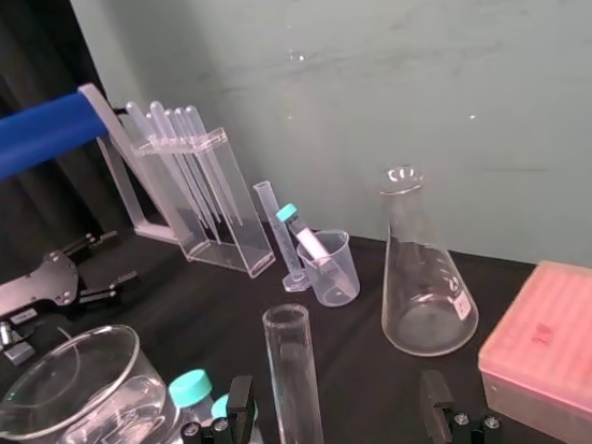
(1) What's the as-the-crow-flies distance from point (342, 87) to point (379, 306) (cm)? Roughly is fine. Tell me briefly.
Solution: The direct distance between point (342, 87) and point (379, 306) works out to 49 centimeters.
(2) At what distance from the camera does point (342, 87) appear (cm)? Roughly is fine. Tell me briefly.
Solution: The z-distance from the camera to point (342, 87) is 79 centimeters.
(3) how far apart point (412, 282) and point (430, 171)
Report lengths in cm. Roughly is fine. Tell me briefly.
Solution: The vector from point (412, 282) to point (430, 171) has a length of 45 centimeters.
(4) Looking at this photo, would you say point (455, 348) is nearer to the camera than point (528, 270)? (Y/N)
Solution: Y
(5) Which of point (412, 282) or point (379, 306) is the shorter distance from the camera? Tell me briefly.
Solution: Of point (412, 282) and point (379, 306), the camera is closer to point (412, 282).
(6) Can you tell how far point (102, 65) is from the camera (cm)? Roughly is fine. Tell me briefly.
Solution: Seen from the camera, point (102, 65) lies at a depth of 138 centimeters.
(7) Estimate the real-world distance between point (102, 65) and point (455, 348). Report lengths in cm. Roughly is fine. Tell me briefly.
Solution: The 3D distance between point (102, 65) and point (455, 348) comes to 141 centimeters.
